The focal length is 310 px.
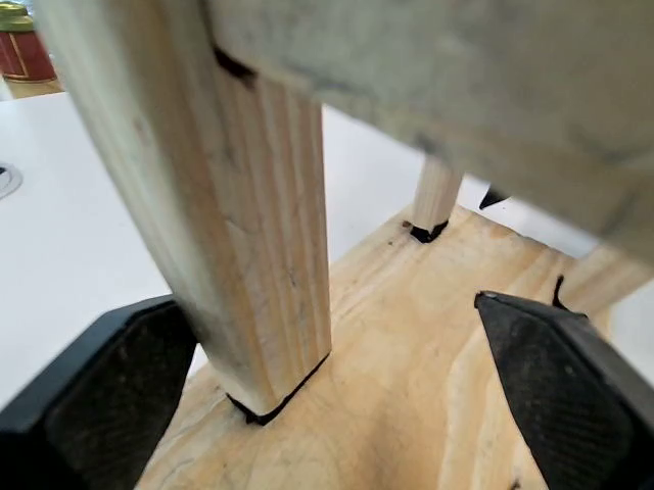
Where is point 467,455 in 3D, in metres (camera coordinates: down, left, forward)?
(0.070, -0.049, 0.115)

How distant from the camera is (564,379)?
6.0cm

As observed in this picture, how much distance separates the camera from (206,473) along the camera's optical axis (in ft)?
0.337

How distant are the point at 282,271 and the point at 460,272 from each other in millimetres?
141

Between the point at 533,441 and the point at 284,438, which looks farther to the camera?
the point at 284,438

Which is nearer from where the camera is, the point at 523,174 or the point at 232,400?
the point at 523,174

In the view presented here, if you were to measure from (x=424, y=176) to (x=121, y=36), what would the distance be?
7.09 inches

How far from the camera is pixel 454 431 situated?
0.120 meters

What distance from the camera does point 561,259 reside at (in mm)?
229

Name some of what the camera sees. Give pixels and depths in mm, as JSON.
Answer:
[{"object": "leg", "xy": [265, 256], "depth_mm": 73}]

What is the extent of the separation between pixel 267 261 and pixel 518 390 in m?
0.069

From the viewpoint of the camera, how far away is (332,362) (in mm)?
138

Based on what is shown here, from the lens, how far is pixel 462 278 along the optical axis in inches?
7.22

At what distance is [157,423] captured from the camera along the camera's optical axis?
7.1cm

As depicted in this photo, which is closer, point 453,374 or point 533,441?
point 533,441

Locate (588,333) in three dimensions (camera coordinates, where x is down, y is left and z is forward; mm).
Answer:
(13, -51, 63)

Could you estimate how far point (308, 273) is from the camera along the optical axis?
0.084 metres

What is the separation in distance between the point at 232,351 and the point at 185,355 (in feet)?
0.037
